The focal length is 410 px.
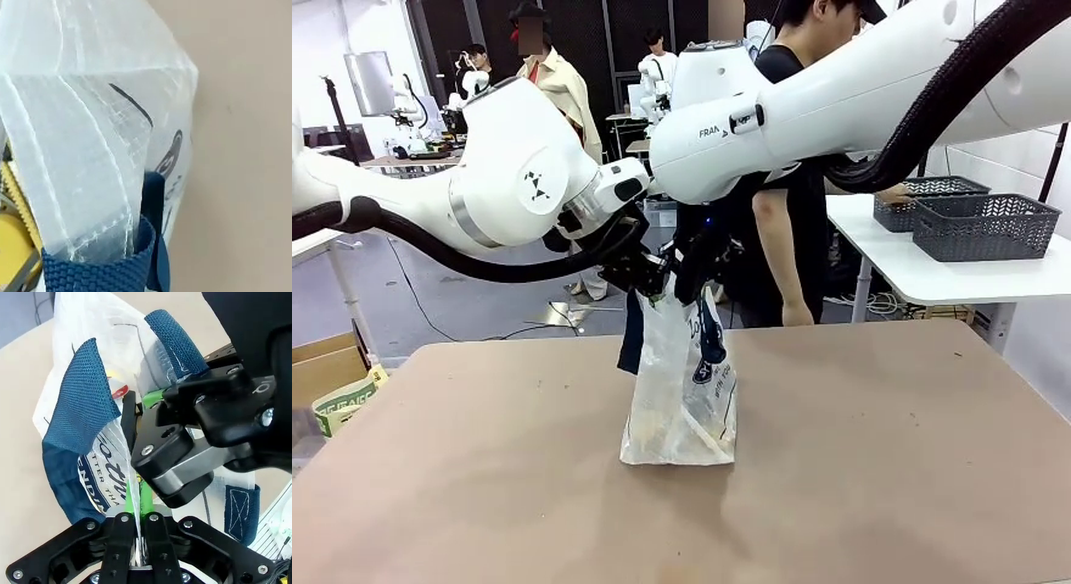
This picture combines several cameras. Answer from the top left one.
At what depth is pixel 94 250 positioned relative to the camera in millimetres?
83

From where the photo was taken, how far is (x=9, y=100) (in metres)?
0.084

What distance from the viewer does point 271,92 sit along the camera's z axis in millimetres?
356

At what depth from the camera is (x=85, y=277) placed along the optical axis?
0.240 feet

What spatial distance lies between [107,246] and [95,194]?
0.011 meters

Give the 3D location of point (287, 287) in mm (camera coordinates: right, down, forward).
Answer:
(149, 139, 389)

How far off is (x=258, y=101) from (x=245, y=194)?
0.083 m

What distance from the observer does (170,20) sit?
0.340 metres

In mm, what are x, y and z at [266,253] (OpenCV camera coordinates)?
(118, 100, 380)

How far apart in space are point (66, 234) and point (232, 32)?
30.2 cm

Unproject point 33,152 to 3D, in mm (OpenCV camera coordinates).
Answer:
(-23, 1, 82)

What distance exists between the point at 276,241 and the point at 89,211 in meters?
0.334

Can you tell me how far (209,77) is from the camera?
350mm

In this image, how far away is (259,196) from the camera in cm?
37.0

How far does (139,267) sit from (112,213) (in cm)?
1.3

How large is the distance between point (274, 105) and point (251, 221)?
0.106m

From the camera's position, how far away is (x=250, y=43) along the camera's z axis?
34.8cm

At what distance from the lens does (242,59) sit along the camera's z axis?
0.349 metres
